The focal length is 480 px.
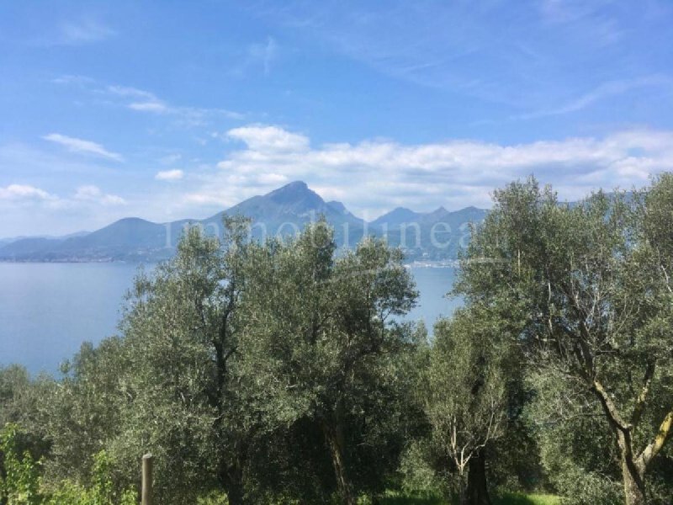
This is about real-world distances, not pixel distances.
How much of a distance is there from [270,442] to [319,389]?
4513 mm

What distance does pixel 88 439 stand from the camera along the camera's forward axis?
19.3m

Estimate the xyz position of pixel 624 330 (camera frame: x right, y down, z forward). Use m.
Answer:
(8.31, 2.25, 13.92)

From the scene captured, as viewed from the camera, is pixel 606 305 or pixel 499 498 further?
pixel 499 498

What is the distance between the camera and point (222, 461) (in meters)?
17.2

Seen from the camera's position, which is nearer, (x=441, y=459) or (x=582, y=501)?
(x=582, y=501)

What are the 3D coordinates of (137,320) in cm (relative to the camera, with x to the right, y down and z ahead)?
(-789, 269, 1914)

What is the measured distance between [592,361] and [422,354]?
9418 mm

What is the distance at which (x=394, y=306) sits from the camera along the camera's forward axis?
1930 centimetres

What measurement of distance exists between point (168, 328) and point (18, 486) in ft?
24.9

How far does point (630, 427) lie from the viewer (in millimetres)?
13383

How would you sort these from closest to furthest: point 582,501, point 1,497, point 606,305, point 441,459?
1. point 1,497
2. point 606,305
3. point 582,501
4. point 441,459

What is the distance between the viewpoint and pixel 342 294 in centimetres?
1805

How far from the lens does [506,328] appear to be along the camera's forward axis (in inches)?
589

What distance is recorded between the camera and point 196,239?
19000mm

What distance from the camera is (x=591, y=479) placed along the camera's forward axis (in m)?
16.4

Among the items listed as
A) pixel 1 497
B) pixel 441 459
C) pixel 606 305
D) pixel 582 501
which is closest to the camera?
pixel 1 497

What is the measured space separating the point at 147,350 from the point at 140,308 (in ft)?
11.7

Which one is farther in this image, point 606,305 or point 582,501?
point 582,501

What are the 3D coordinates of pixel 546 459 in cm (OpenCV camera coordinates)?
(830, 820, 1908)

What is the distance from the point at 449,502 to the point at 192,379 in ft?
44.0

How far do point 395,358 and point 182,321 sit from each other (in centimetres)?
853

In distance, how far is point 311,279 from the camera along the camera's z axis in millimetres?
18250
